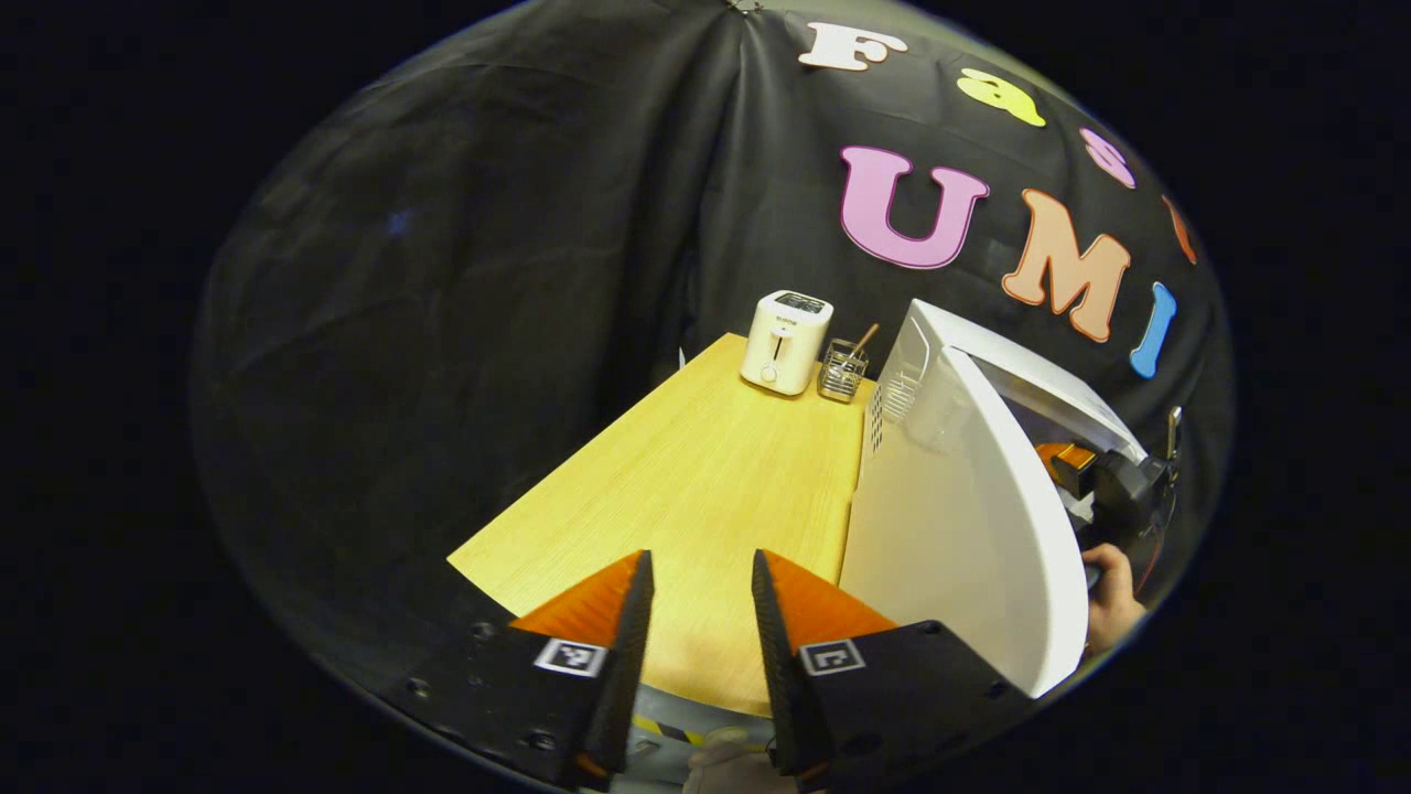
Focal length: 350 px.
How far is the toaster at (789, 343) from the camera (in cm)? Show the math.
True size: about 12.4 cm
Edge pixels: (750, 331), (818, 352)
Size in the image = sqrt((818 - 750)^2 + (352 - 331)^2) = 71 px
Depth = focal length * true size / size in the image = 350 * 12.4 / 71 = 61.1 cm
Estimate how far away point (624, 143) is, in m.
0.404
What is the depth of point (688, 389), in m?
0.580
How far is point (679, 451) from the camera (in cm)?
44.3
